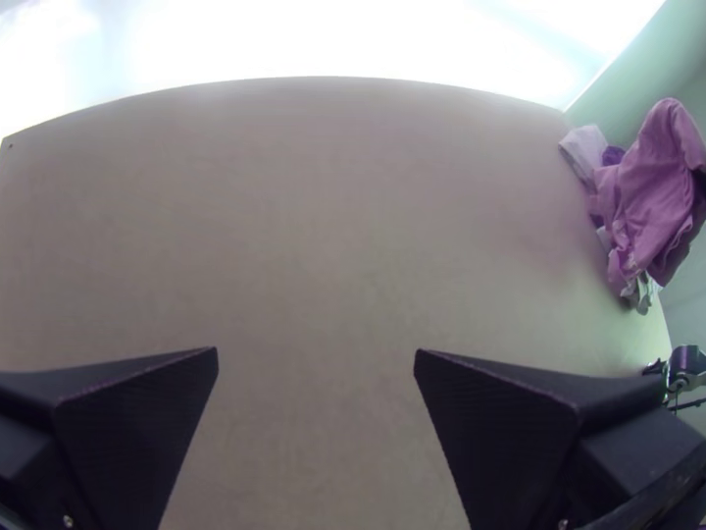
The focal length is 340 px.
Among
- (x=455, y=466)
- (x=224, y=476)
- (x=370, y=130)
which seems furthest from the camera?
(x=370, y=130)

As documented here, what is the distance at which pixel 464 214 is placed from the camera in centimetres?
42.1

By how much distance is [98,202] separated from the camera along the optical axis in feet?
0.891

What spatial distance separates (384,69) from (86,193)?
1.987ft

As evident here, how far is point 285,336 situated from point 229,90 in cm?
32.4

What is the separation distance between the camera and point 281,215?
334mm

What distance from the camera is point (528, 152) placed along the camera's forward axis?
555 millimetres

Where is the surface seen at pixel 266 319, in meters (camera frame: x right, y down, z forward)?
(-0.076, 0.048, 0.289)

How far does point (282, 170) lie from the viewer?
1.170 feet

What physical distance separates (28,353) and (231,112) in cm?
35.6

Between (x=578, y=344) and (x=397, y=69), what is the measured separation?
625 millimetres

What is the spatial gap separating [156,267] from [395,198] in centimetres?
27.1

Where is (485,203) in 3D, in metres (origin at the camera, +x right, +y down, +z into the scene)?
(0.188, -0.086, 0.446)

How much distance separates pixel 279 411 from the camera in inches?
10.29

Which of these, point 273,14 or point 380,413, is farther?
point 273,14

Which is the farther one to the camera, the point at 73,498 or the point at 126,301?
the point at 126,301

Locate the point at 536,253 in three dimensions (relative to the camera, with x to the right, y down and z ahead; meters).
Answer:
(0.272, -0.017, 0.447)

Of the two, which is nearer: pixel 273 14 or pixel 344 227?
pixel 344 227

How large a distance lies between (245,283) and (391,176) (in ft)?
0.724

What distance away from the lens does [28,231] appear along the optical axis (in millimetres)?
231

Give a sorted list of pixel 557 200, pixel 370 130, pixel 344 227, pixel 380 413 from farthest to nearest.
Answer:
pixel 557 200 → pixel 370 130 → pixel 344 227 → pixel 380 413

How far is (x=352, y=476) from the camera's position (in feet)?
0.844

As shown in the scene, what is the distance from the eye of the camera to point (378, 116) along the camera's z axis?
445 millimetres
